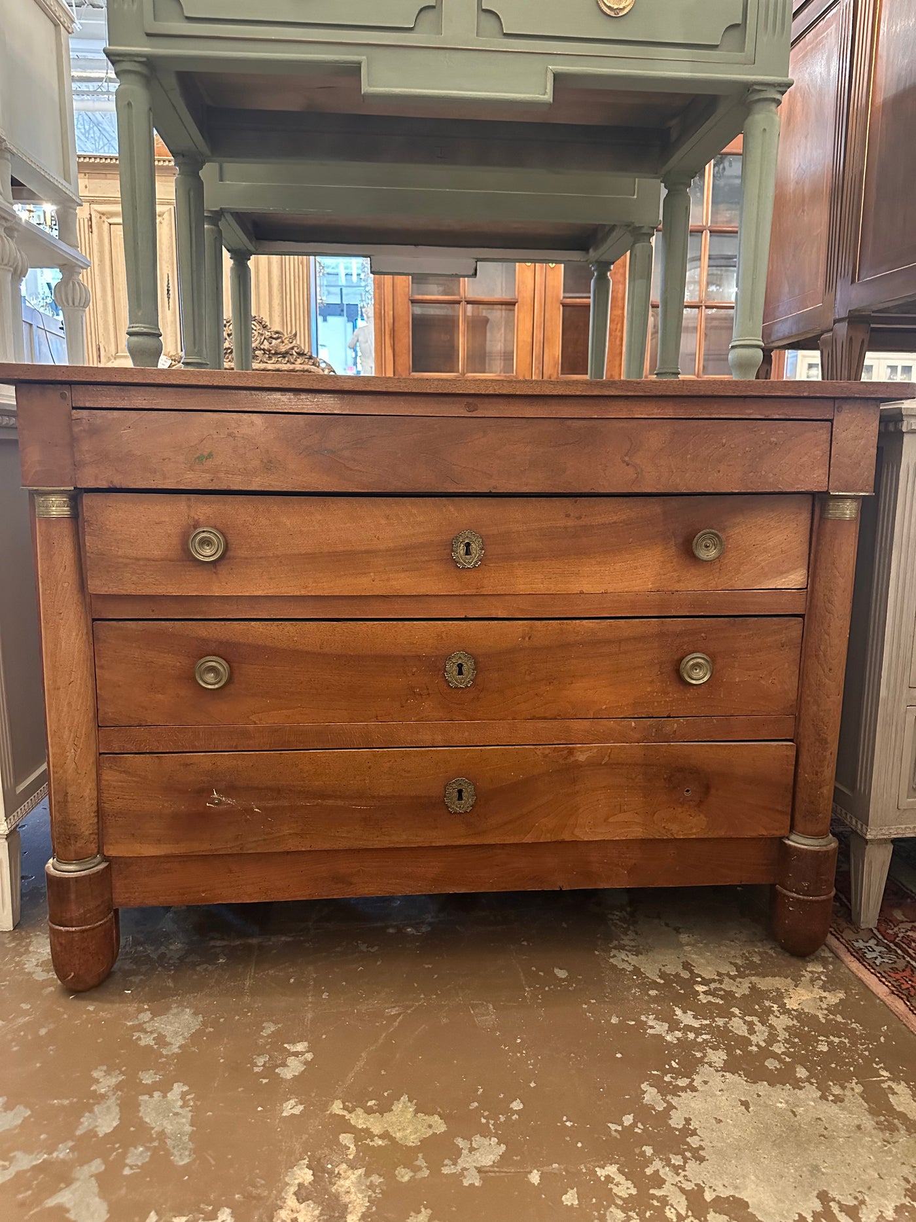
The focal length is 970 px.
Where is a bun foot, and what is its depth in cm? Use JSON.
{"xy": [82, 925], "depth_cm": 140.3}
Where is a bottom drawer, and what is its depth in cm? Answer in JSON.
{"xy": [442, 797], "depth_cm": 145.0}
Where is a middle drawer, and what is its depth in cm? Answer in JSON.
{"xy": [438, 671], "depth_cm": 142.6}
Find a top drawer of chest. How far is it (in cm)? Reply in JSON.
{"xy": [449, 452], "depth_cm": 137.1}
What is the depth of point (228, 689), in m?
1.40
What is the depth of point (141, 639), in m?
1.38
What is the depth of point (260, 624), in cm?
139.5
